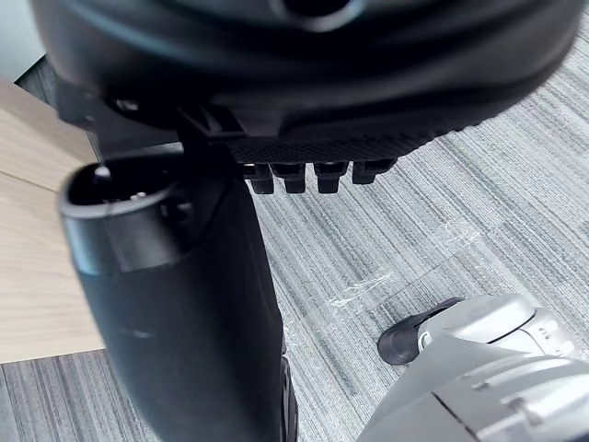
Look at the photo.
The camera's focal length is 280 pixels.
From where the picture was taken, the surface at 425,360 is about 19.7 cm away.
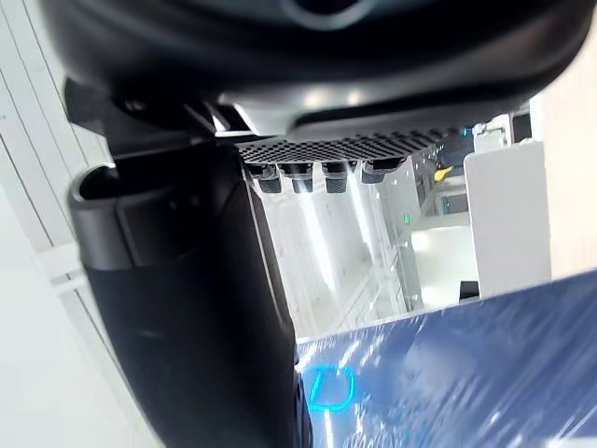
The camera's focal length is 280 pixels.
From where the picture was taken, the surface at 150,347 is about 5.2 cm away.
